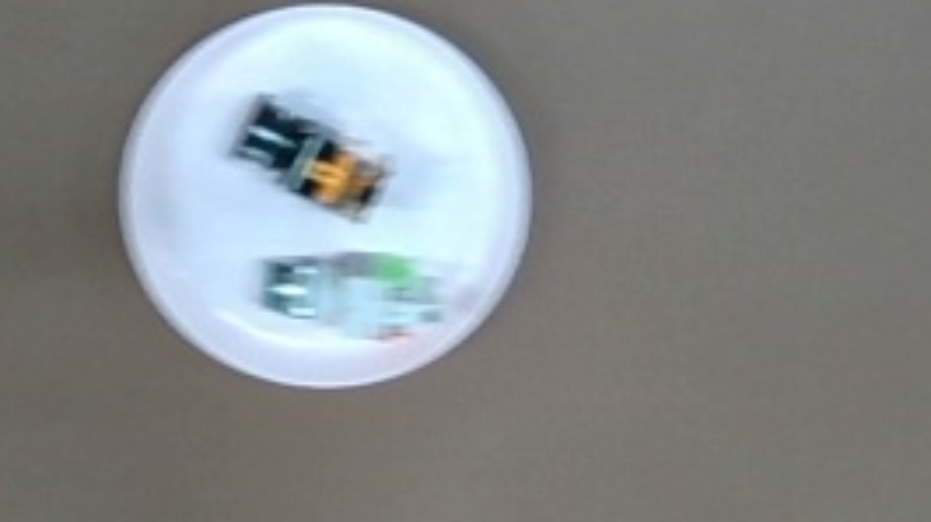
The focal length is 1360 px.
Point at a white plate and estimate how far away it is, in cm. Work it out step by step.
Pixel: (365, 75)
Endpoints: (120, 196), (530, 196)
Apparent span = 530 - 120 = 410 px
Physical span ≈ 19.0 cm
Distance = focal length · physical span / apparent span = 1360 · 19.0 / 410 = 63.0 cm
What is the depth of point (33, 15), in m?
0.624
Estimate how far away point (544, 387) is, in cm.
66.7
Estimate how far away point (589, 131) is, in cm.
63.8
